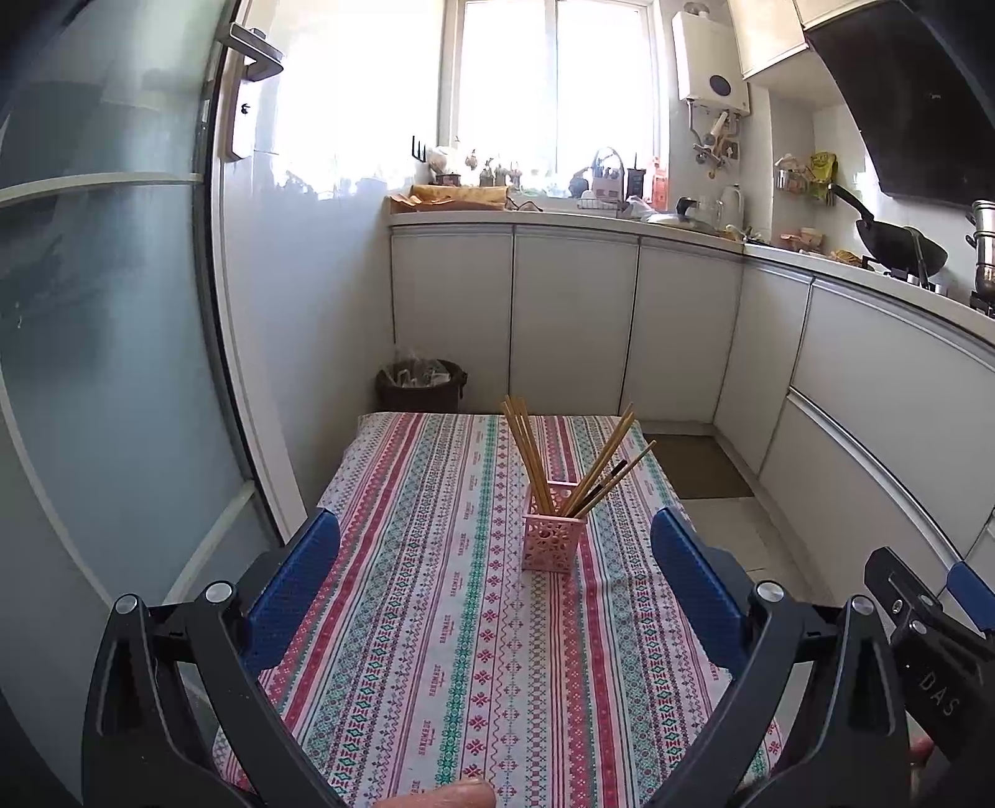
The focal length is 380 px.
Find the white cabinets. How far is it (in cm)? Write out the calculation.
Position in the image: (573, 317)
Opposite edges: (512, 318), (630, 327)
Size in the image = sqrt((630 - 512)^2 + (327 - 318)^2) = 118 px
Actual size: about 39.8 cm
Depth = focal length * actual size / size in the image = 380 * 39.8 / 118 = 128.2 cm
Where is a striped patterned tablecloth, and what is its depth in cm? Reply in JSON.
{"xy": [461, 622], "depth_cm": 40.1}
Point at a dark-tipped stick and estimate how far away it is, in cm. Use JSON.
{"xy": [607, 479], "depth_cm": 43.1}
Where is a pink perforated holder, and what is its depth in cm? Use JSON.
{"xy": [552, 529], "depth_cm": 44.5}
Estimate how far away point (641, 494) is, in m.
0.624
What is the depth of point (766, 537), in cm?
88.1
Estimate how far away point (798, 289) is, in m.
0.785
